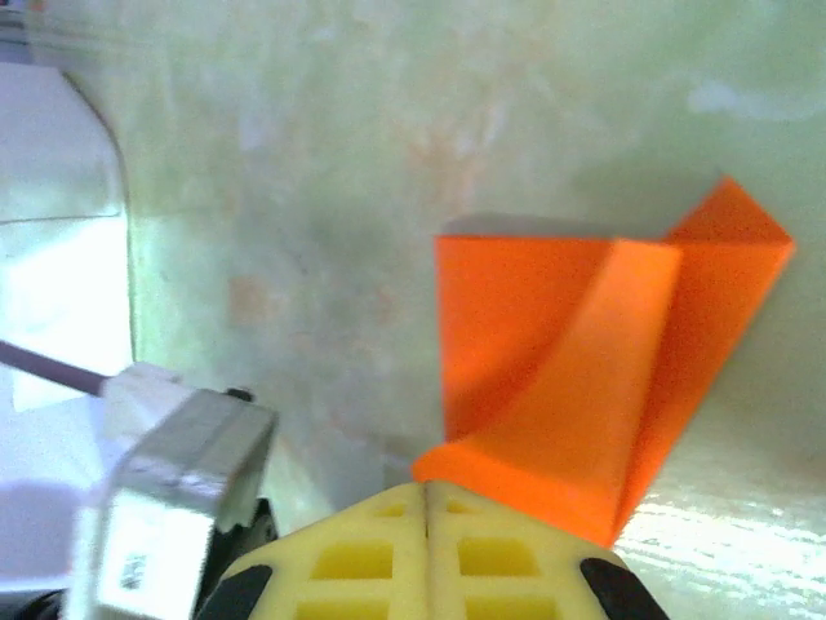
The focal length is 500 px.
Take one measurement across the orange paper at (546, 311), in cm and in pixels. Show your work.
Physical size ≈ 7.5 cm
Opposite edges: (436, 244), (697, 404)
Size in pixels = √((697 − 436)² + (404 − 244)²) = 306 px
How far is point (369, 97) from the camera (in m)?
0.154
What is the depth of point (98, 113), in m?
0.393
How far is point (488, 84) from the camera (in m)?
0.121
